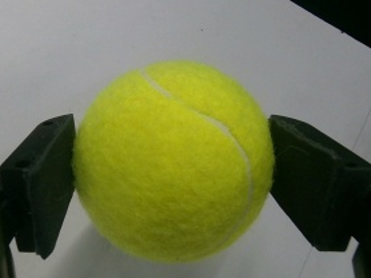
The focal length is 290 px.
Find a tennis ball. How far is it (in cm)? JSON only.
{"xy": [174, 159], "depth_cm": 8.1}
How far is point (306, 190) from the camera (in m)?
0.087
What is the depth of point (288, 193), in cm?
9.5
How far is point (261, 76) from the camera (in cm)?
23.0
